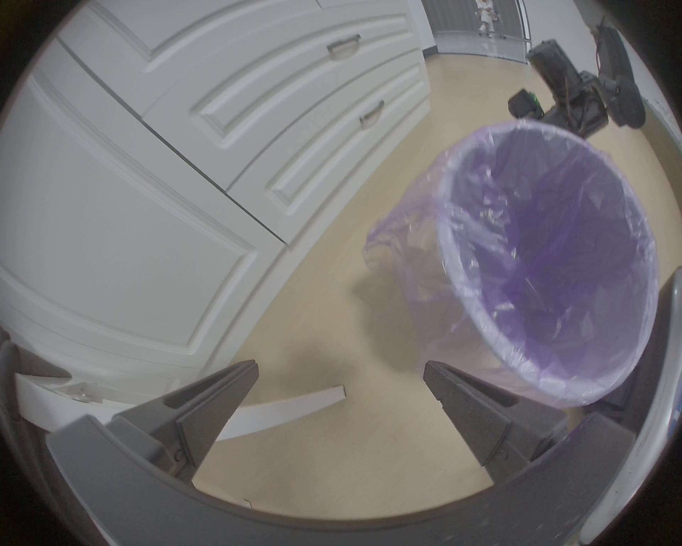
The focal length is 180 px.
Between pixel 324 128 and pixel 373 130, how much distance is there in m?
0.173

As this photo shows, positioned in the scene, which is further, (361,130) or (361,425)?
(361,130)

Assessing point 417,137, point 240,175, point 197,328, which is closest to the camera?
point 240,175

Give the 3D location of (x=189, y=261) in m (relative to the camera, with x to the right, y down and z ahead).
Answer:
(-0.269, -0.022, 0.271)

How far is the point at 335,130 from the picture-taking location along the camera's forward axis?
34.8cm

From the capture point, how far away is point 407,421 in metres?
0.252

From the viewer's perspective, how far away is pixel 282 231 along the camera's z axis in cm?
38.9

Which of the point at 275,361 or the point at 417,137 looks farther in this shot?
the point at 417,137

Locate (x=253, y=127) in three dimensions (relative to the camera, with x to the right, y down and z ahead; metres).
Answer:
(-0.146, -0.243, 0.240)

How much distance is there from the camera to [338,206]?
483 mm

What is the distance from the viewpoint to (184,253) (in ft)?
0.849

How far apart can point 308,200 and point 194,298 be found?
32.0 centimetres

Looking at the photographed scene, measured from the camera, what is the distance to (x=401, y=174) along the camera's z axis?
1.548 feet

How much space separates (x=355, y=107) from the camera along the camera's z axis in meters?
0.345

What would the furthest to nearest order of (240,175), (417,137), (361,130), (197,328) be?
(417,137)
(361,130)
(197,328)
(240,175)

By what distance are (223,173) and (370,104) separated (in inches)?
15.63

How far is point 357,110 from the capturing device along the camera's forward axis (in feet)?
1.156

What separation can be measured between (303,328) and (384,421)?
254mm

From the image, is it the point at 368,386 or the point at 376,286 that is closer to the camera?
the point at 368,386

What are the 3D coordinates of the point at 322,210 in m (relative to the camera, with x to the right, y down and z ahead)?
(-0.046, -0.159, 0.450)

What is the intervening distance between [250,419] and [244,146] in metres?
0.375

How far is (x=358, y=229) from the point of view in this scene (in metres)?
0.455

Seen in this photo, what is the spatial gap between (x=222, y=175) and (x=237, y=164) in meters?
0.031
